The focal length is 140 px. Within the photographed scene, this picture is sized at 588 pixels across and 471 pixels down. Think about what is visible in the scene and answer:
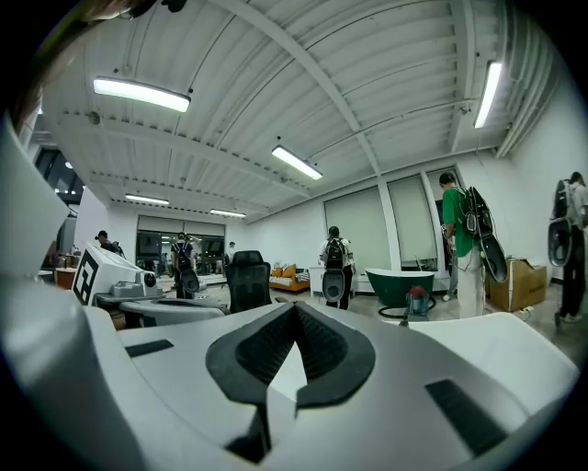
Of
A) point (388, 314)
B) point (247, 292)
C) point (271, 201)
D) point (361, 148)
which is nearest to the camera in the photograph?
point (247, 292)

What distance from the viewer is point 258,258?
5.254ft

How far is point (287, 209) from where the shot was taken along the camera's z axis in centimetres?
474.9

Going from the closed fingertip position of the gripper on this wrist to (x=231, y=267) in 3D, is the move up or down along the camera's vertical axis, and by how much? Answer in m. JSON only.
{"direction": "down", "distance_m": 0.318}

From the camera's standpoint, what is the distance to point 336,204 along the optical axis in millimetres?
3699

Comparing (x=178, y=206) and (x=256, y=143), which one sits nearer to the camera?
(x=256, y=143)

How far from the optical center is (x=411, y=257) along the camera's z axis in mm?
2454

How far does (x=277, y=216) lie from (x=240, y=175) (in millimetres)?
2363

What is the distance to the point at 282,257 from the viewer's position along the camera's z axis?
15.440 feet

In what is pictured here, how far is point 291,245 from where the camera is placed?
448.9 centimetres

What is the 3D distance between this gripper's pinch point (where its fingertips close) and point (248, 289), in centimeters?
155.0

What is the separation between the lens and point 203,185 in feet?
9.80

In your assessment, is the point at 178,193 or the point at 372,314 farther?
the point at 178,193

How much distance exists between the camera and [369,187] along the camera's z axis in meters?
3.07

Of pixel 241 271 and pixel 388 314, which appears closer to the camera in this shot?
pixel 241 271

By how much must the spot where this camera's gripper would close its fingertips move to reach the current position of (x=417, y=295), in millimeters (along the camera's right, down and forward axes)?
(1628, 778, 1314)

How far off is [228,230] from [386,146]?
5.52 m

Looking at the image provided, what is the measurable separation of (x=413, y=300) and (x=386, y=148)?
103.42 inches

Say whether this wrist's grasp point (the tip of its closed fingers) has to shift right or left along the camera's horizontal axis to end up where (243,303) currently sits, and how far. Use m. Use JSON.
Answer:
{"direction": "left", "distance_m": 0.573}

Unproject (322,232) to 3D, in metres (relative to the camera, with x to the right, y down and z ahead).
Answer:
(0.708, -0.043, 3.837)

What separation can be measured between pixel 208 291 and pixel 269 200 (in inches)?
142.74

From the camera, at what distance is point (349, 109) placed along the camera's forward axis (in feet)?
4.44

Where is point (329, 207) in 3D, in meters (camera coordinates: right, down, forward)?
(0.924, -0.747, 3.832)

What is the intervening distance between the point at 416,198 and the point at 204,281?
6.80m

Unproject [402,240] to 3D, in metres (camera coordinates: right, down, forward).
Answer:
(2.307, 0.146, 2.590)

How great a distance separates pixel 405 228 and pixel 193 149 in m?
4.23

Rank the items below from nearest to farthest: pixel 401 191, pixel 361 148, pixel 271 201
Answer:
pixel 361 148
pixel 401 191
pixel 271 201
